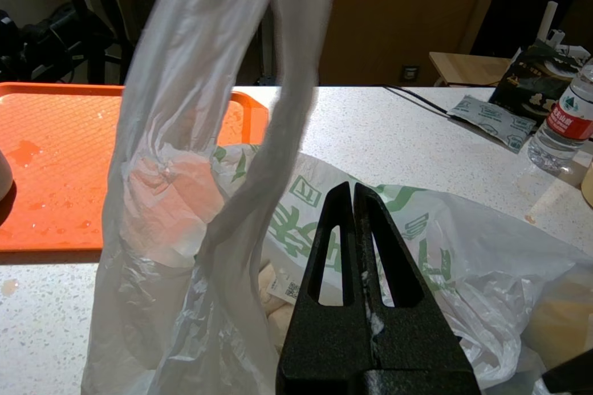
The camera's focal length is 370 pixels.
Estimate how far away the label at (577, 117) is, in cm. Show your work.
True size ≈ 5.5 cm
Edges: (566, 136), (587, 101)
Apparent size = √((587 - 566)² + (136 - 101)²) = 41 px
Depth = focal length × true size / apparent size = 370 × 5.5 / 41 = 49.6 cm
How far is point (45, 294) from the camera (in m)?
0.36
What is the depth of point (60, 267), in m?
0.38
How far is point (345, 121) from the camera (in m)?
0.61
